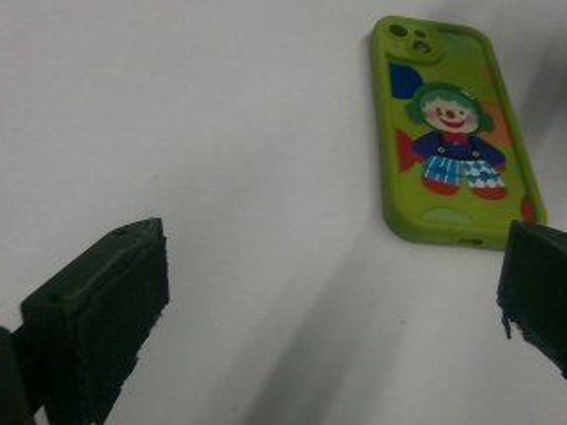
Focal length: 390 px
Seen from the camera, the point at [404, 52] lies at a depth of 0.22 meters.
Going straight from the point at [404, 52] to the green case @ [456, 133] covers 0.06 meters.
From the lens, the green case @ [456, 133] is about 0.20 meters away.
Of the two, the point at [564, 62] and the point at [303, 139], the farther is the point at [564, 62].
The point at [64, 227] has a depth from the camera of 0.17 meters.
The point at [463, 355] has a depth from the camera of 0.15 meters.
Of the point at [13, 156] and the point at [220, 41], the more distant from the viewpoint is the point at [220, 41].
